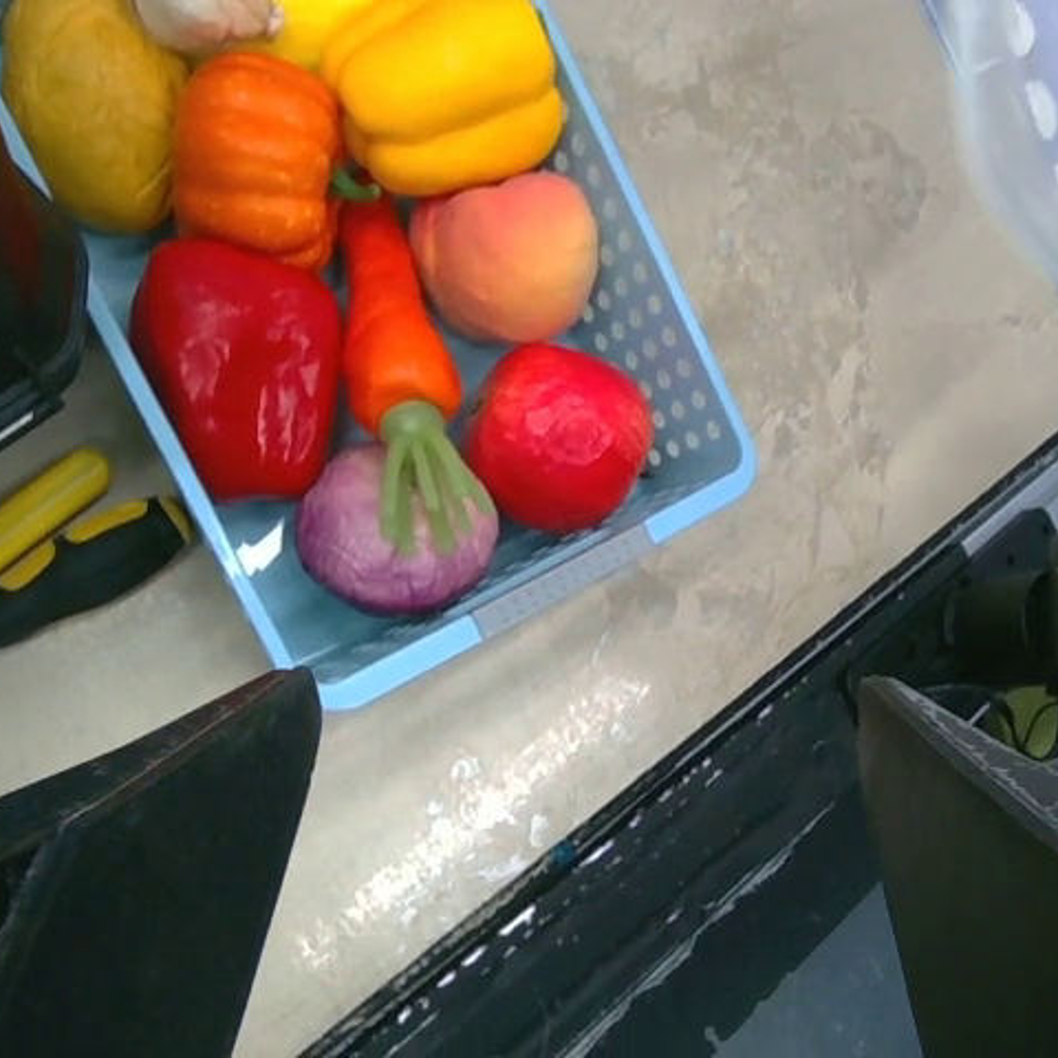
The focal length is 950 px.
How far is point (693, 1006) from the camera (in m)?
0.44
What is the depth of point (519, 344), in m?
0.40
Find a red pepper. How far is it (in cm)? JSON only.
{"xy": [232, 314], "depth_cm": 32.6}
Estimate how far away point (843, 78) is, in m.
0.58
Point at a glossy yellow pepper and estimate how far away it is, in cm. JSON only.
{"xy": [435, 65], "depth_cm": 34.4}
